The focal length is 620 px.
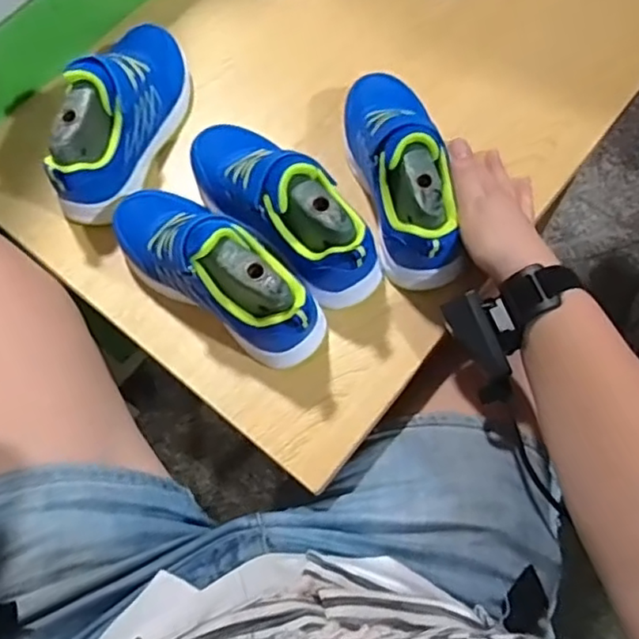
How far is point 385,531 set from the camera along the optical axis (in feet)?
1.534

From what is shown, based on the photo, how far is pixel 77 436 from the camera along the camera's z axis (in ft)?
1.546

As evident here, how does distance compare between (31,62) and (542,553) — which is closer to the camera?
(542,553)

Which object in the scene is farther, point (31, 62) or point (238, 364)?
point (31, 62)

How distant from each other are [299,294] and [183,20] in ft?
1.243

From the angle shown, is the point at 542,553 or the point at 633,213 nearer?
the point at 542,553

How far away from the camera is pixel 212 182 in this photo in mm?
540

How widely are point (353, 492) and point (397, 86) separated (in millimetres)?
359

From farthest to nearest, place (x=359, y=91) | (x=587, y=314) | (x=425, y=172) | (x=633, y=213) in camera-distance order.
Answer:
(x=633, y=213)
(x=359, y=91)
(x=425, y=172)
(x=587, y=314)

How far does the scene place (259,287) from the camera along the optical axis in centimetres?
43.8

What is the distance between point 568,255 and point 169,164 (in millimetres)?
1060

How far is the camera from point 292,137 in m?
0.606

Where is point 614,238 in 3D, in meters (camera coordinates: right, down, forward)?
(0.664, -0.182, 1.396)

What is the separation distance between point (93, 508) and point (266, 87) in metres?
0.429

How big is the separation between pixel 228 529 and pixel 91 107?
14.11 inches

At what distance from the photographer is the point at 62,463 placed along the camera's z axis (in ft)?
1.478

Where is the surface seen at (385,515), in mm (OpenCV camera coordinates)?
(50, 150, 475)

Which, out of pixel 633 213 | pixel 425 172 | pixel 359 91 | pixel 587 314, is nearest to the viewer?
pixel 587 314

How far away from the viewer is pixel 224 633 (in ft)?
1.015

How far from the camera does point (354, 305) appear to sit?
1.729 ft

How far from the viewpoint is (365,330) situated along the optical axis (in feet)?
1.701

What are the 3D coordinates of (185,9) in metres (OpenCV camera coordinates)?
(-0.142, -0.328, 0.657)

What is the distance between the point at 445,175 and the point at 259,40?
0.287 meters
